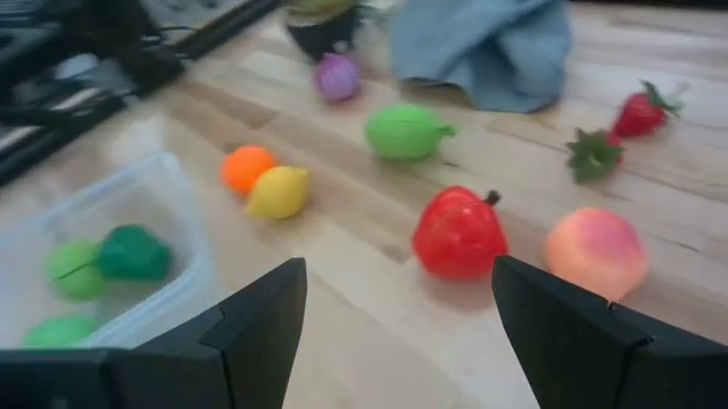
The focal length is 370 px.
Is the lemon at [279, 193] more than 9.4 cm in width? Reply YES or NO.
NO
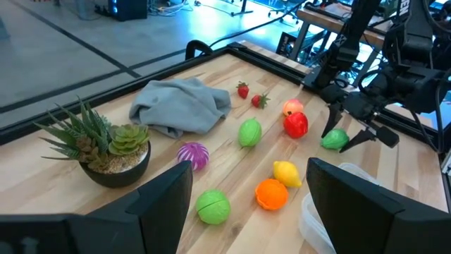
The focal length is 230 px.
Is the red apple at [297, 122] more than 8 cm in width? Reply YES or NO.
NO
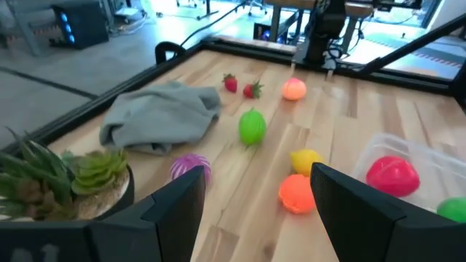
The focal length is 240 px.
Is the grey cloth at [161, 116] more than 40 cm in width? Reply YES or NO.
NO
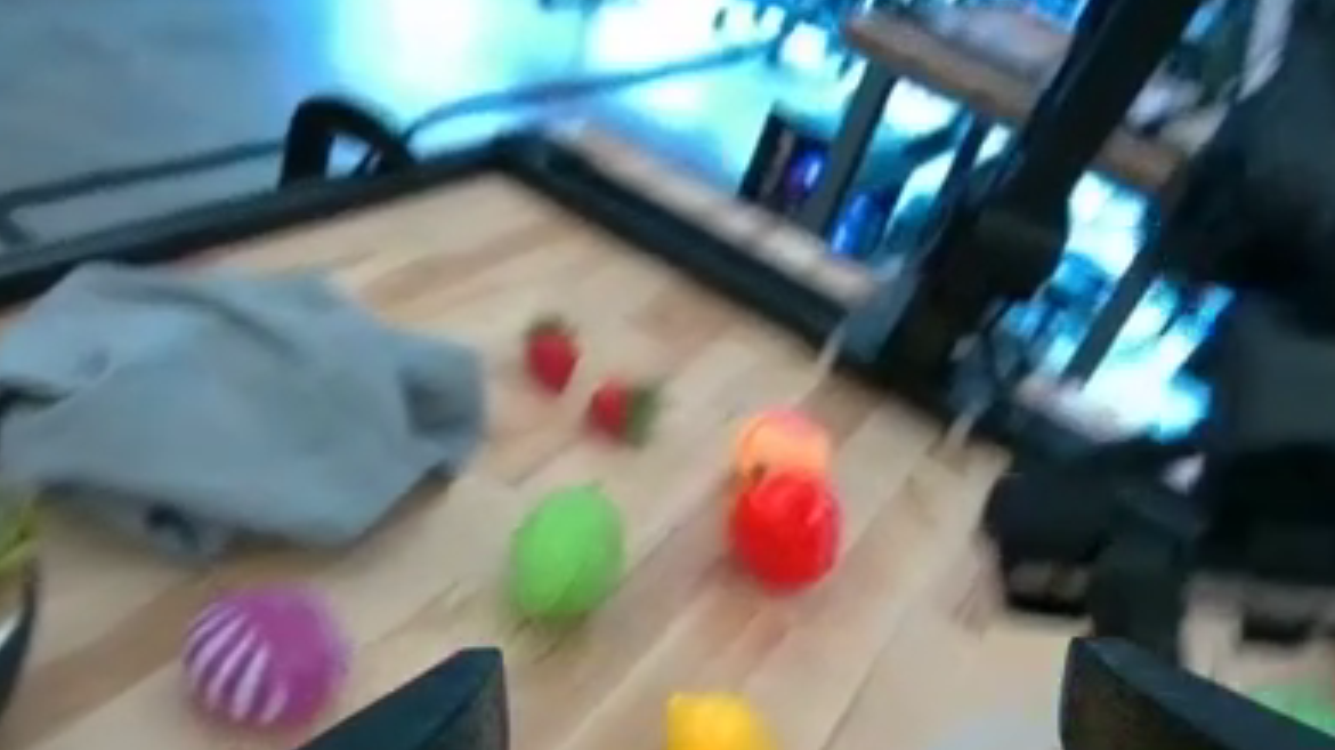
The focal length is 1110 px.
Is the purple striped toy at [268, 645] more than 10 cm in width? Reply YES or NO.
NO
